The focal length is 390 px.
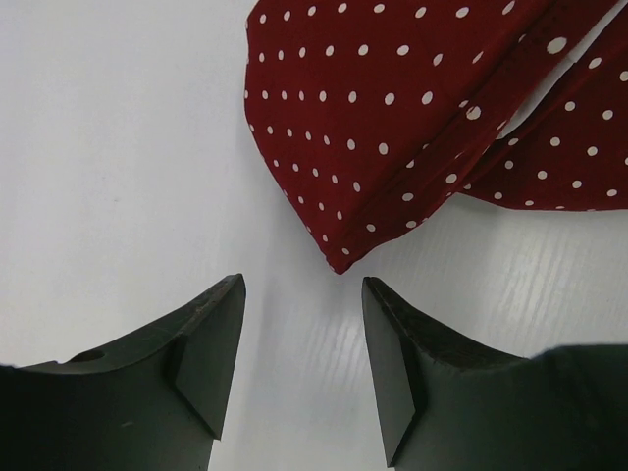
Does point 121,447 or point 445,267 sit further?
point 445,267

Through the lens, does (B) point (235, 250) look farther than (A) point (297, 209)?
Yes

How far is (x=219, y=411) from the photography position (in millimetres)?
118

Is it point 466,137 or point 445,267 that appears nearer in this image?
point 466,137

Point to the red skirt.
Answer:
[392, 118]

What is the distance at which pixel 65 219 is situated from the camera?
217 millimetres

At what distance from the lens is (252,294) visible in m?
0.200

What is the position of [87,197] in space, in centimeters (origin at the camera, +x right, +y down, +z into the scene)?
(-12.8, -2.4, 21.3)

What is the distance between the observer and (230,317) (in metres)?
0.133

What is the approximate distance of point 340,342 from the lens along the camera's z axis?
0.638ft

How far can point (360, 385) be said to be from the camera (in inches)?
7.69

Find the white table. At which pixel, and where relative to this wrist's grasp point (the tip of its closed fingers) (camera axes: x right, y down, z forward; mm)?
(118,147), offset (-101, -66, 55)

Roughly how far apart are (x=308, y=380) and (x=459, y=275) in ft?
0.307

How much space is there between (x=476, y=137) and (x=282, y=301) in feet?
0.411

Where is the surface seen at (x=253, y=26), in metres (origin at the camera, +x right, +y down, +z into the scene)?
(-0.024, -0.080, 0.143)

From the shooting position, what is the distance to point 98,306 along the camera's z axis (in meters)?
0.220

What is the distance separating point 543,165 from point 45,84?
25.0 centimetres

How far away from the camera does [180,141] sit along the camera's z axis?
0.197 m

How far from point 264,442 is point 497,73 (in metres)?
0.206
